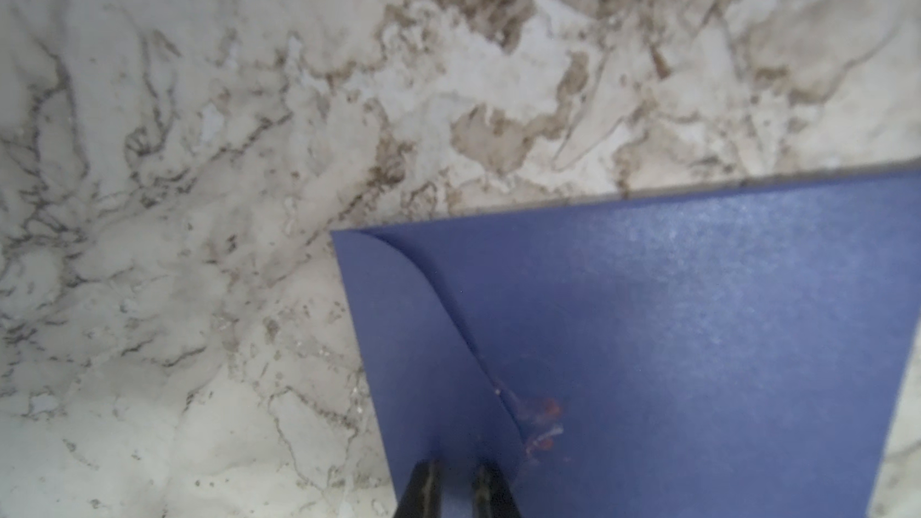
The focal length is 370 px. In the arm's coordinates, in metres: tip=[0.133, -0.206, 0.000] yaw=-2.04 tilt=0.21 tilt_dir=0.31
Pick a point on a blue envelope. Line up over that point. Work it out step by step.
Blue envelope: pixel (663, 351)
Going straight down, the gripper lands at: (454, 476)
Gap right in the picture ≈ 0.042 m
Gap up in the picture ≈ 0.040 m
Picture right, in the arm's axes = (cos(yaw), sin(yaw)) = (cos(-2.04), sin(-2.04)) = (-0.452, -0.892)
Picture up, in the arm's axes = (-sin(yaw), cos(yaw)) = (0.892, -0.452)
Move = gap right × picture right + gap up × picture up = 0.042 × (-0.452, -0.892) + 0.040 × (0.892, -0.452) = (0.017, -0.056) m
Target = tip + move = (0.133, -0.206) + (0.017, -0.056) = (0.150, -0.262) m
Distance to move = √(0.017² + (-0.056)²) = 0.059 m
Already lined up (within 0.02 m)? 0.059 ≥ 0.02, so no
